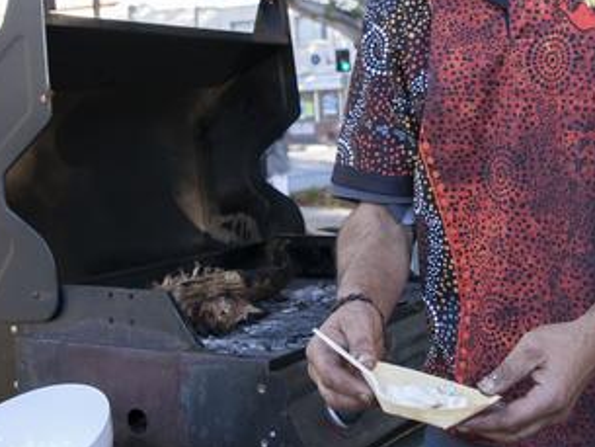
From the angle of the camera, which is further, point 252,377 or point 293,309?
point 293,309

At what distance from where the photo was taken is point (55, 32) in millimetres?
2839

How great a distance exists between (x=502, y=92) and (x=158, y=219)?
7.09 feet

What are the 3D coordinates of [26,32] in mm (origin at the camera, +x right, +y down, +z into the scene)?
(-660, -466, 2600)

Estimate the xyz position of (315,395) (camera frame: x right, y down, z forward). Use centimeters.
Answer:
(4, 39, 245)

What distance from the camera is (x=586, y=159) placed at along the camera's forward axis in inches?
62.6

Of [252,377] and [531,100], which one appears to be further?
[252,377]

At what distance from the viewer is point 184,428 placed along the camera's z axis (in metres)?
2.46

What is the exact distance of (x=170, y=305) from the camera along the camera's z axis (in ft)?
8.20

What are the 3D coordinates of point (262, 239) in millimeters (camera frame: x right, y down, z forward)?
(-124, 54, 3834)

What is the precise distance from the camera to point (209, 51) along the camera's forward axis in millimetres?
3528

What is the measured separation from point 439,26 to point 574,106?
27 cm

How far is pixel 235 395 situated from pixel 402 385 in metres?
0.98

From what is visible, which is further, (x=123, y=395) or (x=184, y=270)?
(x=184, y=270)

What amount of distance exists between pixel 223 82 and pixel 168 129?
10.4 inches

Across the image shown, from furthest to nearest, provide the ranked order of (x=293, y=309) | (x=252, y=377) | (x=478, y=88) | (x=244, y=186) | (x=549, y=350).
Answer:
1. (x=244, y=186)
2. (x=293, y=309)
3. (x=252, y=377)
4. (x=478, y=88)
5. (x=549, y=350)

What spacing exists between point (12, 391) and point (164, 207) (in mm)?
1032

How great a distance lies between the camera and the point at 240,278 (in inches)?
127

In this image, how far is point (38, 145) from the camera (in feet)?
10.4

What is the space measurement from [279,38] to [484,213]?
2152 mm

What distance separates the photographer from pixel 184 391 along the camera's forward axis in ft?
8.05

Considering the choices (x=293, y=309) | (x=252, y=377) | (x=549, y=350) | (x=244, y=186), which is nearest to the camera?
(x=549, y=350)

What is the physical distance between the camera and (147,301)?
254 centimetres
